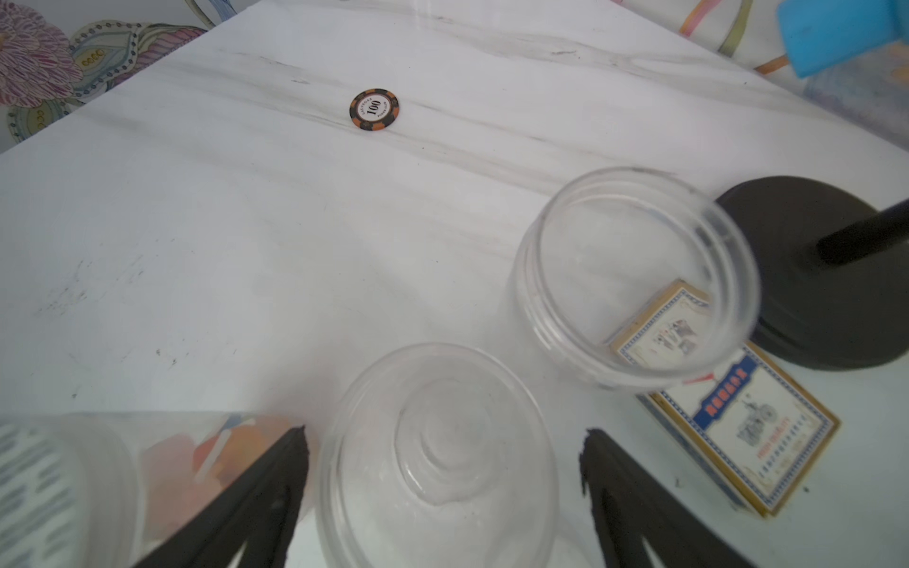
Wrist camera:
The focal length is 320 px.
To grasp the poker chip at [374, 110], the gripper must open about 4.1 cm.
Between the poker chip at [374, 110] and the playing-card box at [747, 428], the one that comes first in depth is the playing-card box.
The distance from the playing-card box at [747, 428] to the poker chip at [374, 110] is 29.2 cm.
